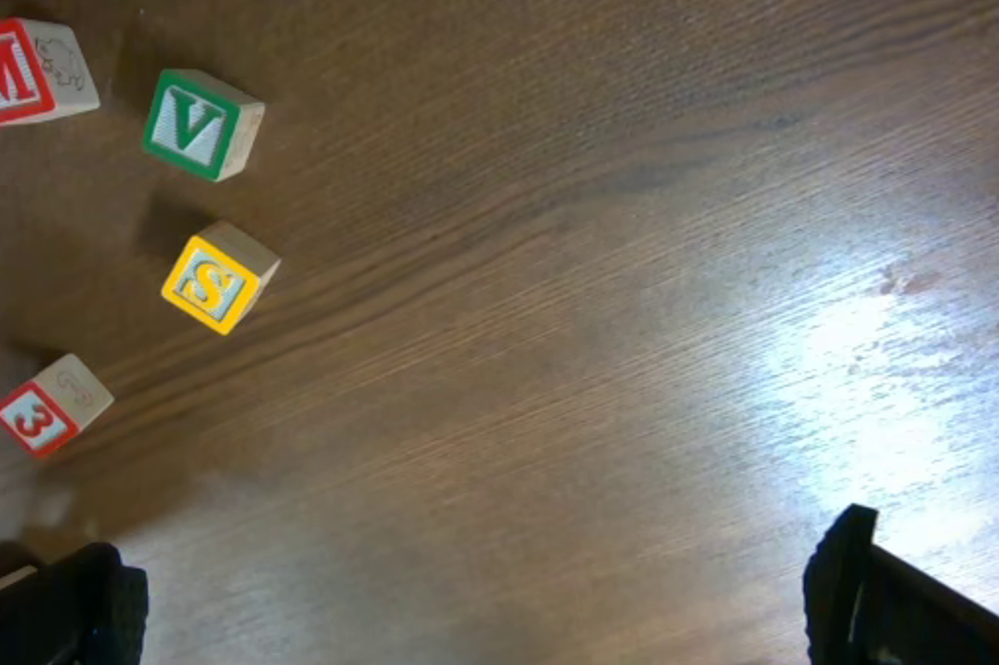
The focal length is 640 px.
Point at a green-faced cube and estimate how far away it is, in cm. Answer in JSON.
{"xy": [204, 115], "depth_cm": 22.6}
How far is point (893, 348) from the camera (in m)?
0.284
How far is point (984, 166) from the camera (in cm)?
25.2
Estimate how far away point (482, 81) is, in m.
0.246
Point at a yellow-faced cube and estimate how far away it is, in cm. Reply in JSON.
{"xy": [226, 265], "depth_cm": 24.8}
